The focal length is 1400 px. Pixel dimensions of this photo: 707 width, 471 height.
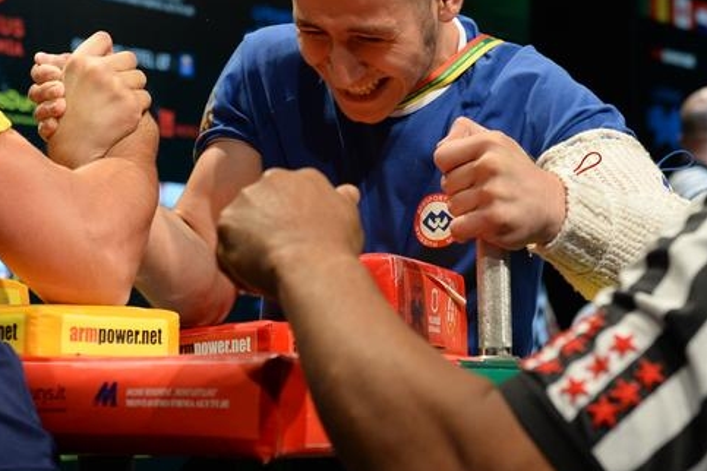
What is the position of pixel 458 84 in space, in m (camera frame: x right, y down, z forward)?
(0.18, -0.25, 2.35)

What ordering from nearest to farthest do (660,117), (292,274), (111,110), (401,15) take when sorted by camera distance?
1. (292,274)
2. (111,110)
3. (401,15)
4. (660,117)

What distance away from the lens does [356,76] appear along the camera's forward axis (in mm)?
2243

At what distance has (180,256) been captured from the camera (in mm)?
2294

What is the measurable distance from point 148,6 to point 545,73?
2.52 m

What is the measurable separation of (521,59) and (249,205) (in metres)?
1.17

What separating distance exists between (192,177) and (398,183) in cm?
42

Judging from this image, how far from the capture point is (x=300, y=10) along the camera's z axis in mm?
2233

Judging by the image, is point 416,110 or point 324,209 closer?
point 324,209

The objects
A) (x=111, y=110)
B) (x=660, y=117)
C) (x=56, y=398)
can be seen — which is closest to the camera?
(x=56, y=398)

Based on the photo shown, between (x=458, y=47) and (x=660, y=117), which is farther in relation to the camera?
(x=660, y=117)

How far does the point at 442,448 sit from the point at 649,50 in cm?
569

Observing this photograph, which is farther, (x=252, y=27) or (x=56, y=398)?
(x=252, y=27)

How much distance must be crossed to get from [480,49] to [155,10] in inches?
94.5

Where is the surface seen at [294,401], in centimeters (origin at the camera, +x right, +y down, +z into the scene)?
(-6, 16, 134)

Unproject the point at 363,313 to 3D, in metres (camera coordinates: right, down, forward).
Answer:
(0.01, 0.06, 1.14)

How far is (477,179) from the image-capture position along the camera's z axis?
1812mm

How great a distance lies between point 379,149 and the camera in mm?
2346

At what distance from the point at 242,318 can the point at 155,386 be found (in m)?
3.20

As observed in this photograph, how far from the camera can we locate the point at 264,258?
48.9 inches

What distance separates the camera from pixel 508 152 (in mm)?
1831

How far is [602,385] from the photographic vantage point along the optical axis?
3.43ft

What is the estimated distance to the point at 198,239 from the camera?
7.80 ft
